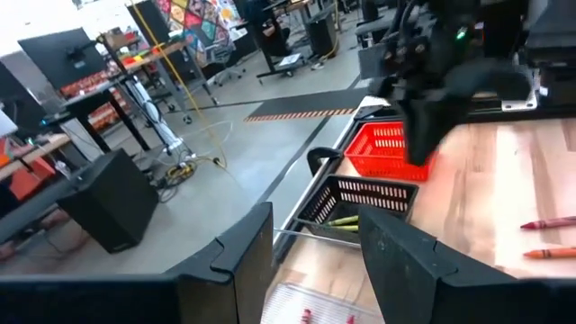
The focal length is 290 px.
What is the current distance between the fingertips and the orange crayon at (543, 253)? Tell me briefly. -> roughly 35.8 cm
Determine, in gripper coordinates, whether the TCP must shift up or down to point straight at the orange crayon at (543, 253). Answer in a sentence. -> Shift down.
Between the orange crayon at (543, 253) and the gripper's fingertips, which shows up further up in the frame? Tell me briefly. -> In the frame, the gripper's fingertips appear further up.
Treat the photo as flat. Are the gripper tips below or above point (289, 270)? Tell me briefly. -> The gripper tips appear above point (289, 270) in the photo.
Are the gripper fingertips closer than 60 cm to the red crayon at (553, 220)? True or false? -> true
